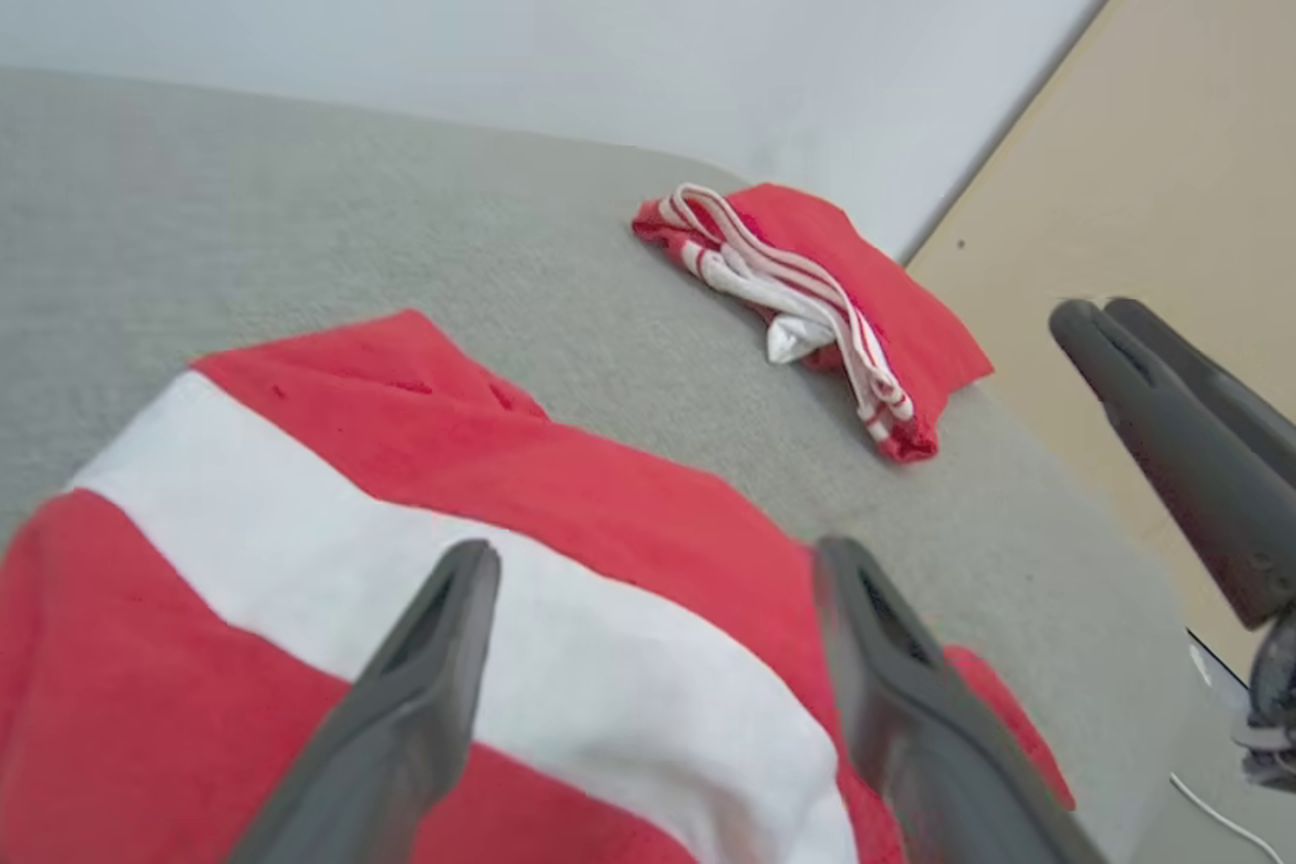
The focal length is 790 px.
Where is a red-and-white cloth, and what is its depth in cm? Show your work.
Position in the image: (768, 244)
Edges: (698, 186), (941, 410)
Apparent span = √((941 − 698)² + (410 − 186)²) = 330 px
Real span ≈ 16.1 cm
Distance from the camera = focal length × real span ÷ apparent span = 790 × 16.1 ÷ 330 = 38.5 cm
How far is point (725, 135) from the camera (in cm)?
87.1
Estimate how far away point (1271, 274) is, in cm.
104.4
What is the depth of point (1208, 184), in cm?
106.1
